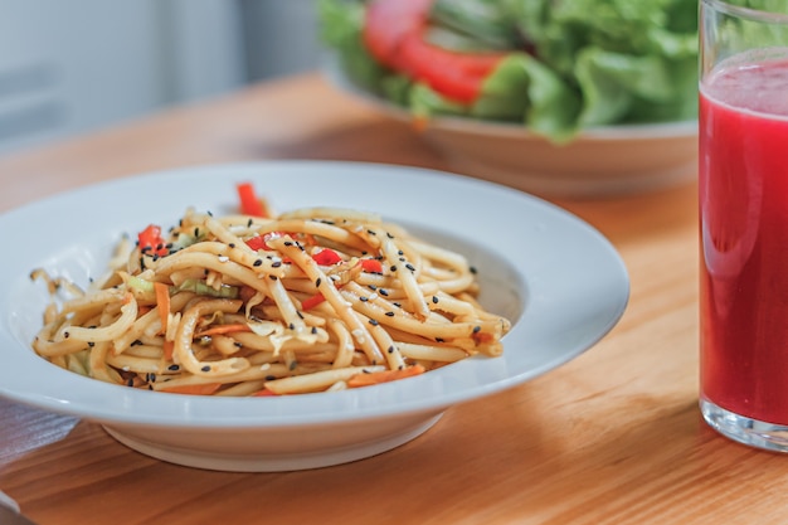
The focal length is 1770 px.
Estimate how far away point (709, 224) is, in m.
0.634
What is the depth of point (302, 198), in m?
0.814
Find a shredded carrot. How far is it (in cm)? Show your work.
Location: (384, 377)
Endpoints: (348, 383), (423, 369)
Size in the image = sqrt((423 - 348)^2 + (383 - 369)^2) = 76 px
True size ≈ 2.7 cm
Distance = focal length * true size / size in the image = 1770 * 2.7 / 76 = 62.9 cm
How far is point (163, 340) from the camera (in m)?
0.654
